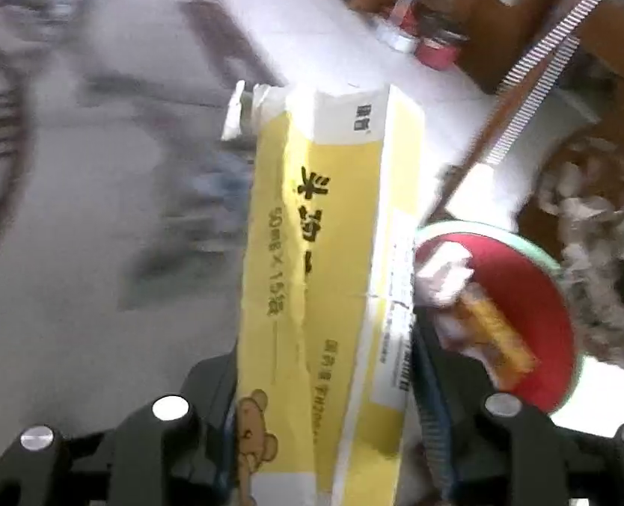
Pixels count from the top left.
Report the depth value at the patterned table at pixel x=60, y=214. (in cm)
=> 25.9
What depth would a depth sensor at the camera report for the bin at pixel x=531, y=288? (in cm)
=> 47.2
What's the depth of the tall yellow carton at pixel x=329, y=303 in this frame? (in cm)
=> 9.2
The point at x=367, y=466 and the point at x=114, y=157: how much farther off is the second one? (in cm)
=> 21.1
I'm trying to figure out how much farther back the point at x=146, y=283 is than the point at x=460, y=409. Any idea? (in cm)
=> 17.3
